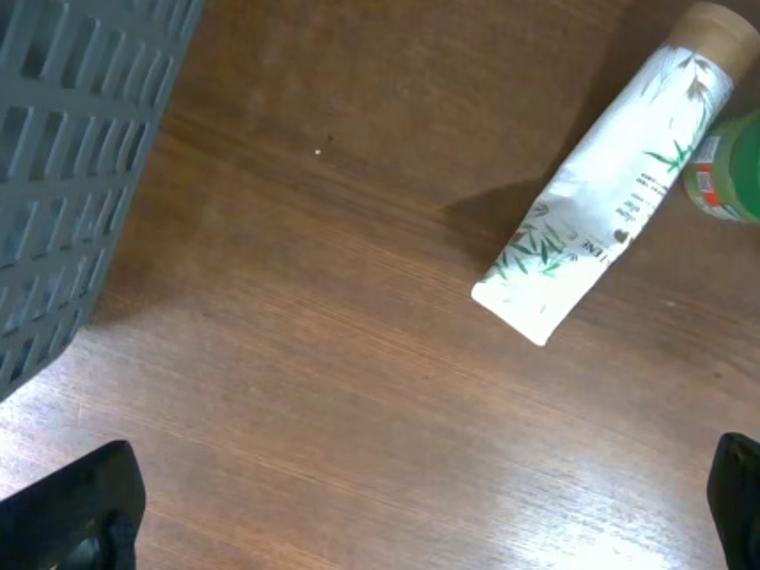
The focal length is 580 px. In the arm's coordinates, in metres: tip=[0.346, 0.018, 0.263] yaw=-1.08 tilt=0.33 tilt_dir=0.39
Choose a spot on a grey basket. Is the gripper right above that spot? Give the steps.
Grey basket: at (25, 41)
Spot straight below the gripper: (412, 265)
Gap right in the image ≈ -0.122 m
Gap up in the image ≈ 0.091 m
Image right, in the arm's axes = (cos(yaw), sin(yaw)) = (cos(-1.08), sin(-1.08)) = (0.471, -0.882)
Image up, in the arm's axes = (-sin(yaw), cos(yaw)) = (0.882, 0.471)
Move = gap right × image right + gap up × image up = -0.122 × (0.471, -0.882) + 0.091 × (0.882, 0.471) = (0.023, 0.150) m
Goal = tip + move = (0.346, 0.018) + (0.023, 0.150) = (0.369, 0.168) m
Length of the move = √(0.023² + 0.150²) = 0.152 m
Lined up (within 0.02 m)? 0.152 ≥ 0.02, so no
